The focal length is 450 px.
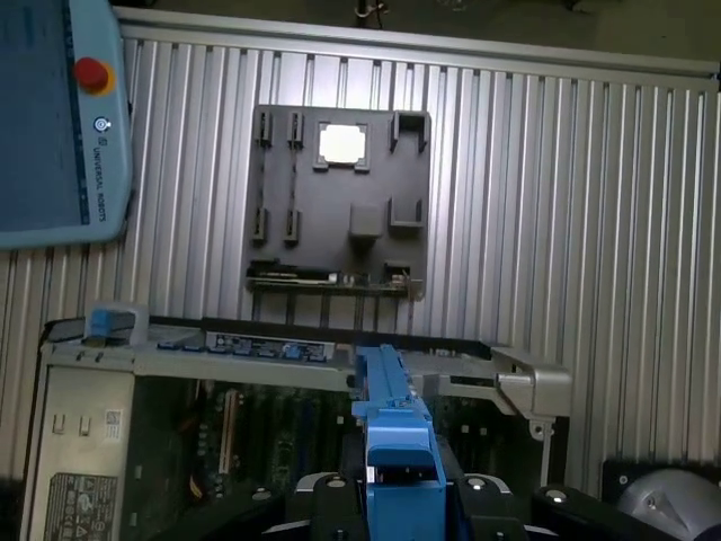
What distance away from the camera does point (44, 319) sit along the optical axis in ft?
1.653

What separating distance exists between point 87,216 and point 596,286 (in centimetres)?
58.3

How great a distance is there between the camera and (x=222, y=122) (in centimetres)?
51.2

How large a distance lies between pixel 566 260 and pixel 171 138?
0.483 meters

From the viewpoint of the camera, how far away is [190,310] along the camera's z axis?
0.501m

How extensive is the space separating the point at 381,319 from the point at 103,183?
337 millimetres

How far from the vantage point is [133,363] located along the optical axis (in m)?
0.336

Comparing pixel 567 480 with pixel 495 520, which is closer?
pixel 495 520

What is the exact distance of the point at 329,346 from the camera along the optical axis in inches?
19.29

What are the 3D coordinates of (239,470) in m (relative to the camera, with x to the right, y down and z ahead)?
(-0.132, 0.214, 0.484)

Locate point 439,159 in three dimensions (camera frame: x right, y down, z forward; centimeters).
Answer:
(9.4, -13.6, 52.0)

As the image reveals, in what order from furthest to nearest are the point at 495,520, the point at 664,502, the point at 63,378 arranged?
the point at 664,502 → the point at 63,378 → the point at 495,520

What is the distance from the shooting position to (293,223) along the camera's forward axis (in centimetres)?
48.3

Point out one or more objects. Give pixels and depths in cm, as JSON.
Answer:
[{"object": "teach pendant", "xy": [55, 114], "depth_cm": 47.4}]

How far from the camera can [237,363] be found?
33.9cm

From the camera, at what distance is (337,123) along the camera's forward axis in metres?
0.505

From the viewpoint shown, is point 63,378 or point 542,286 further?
point 542,286

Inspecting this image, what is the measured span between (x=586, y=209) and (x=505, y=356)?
23.3 cm
